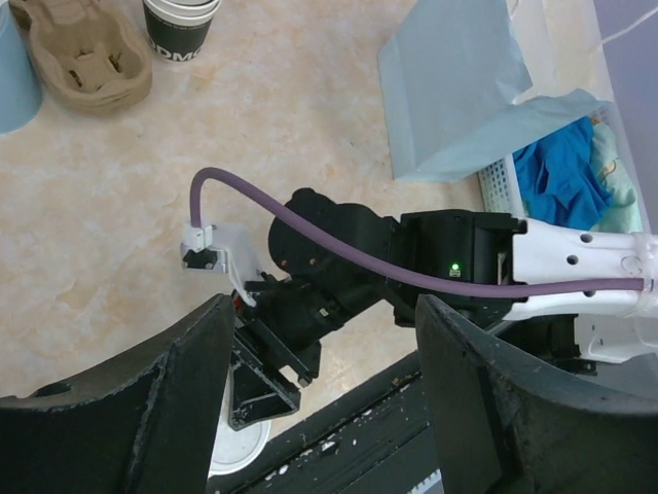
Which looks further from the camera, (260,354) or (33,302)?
(33,302)

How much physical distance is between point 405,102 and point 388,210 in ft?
0.51

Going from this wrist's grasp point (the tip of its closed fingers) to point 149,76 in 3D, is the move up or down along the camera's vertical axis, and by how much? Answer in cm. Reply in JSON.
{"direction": "up", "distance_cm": 20.8}

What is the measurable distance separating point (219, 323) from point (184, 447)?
0.04m

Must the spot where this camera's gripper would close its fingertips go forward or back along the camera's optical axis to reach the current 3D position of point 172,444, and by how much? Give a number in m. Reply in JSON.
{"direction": "back", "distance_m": 0.060}

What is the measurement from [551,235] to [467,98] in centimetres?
27.0

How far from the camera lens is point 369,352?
593 millimetres

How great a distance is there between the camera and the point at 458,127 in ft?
1.74

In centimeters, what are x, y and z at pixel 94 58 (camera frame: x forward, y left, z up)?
(49.5, 26.6, 21.3)

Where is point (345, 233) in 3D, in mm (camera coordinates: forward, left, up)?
(272, -10, 8)

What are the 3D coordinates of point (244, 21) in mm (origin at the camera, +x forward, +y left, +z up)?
(625, 120, 320)

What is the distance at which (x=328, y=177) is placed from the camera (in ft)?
2.04

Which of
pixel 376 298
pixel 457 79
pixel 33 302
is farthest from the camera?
pixel 457 79

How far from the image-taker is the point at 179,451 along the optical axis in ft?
0.31

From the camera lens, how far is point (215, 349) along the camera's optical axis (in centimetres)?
12.4

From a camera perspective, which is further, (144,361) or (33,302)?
(33,302)

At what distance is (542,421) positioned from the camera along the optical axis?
0.06 meters

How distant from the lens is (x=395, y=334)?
61.2 cm

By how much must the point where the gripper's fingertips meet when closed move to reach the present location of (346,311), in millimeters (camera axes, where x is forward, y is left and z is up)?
(200, -16, -31)

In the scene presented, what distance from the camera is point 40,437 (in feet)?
0.16

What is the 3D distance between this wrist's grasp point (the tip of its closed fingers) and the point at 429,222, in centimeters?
18.7

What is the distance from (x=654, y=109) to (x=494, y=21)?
434mm

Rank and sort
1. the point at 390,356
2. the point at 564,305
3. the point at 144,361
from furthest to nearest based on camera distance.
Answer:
the point at 390,356, the point at 564,305, the point at 144,361

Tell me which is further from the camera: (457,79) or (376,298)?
(457,79)

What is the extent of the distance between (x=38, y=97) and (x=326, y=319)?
0.42 metres

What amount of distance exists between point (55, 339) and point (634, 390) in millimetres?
873

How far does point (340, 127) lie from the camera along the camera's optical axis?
64.9 centimetres
